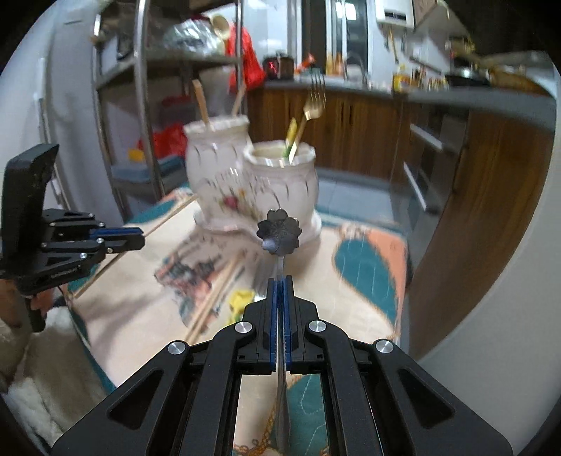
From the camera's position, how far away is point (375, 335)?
17.3 cm

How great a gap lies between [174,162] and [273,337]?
739 mm

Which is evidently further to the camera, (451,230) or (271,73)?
(271,73)

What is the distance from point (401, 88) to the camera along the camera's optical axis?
131.6cm

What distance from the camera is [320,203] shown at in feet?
4.619

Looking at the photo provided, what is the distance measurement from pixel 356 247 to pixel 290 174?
0.137 m

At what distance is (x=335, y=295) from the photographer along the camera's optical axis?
21.6 cm

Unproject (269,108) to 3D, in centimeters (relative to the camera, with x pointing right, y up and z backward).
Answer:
(-8.9, 97.0, -151.4)

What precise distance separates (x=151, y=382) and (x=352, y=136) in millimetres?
1671

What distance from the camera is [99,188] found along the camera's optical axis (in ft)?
2.122

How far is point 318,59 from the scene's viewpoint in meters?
1.642

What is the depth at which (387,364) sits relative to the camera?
0.181 ft

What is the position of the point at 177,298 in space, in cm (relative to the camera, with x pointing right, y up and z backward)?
(-11.3, -7.3, -20.9)

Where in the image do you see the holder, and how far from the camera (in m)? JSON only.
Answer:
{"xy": [281, 179], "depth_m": 0.214}

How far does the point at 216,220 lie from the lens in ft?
0.921

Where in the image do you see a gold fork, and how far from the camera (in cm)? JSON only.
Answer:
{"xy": [310, 105], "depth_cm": 24.2}

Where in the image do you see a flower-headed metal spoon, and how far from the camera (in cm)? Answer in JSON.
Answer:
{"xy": [279, 230], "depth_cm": 13.2}

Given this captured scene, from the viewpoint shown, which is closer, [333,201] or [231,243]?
[231,243]

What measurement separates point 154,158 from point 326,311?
2.016 ft

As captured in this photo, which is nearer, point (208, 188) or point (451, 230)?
point (208, 188)
